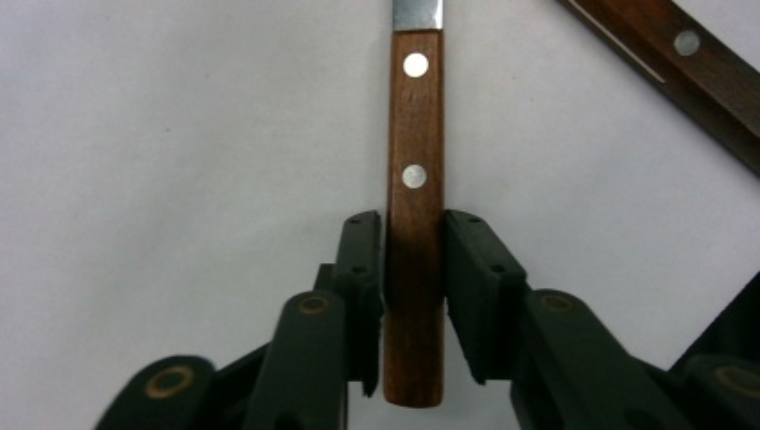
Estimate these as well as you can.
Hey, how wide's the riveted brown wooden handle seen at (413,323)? ~1.3cm.
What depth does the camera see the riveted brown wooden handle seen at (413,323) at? ~9.1cm.
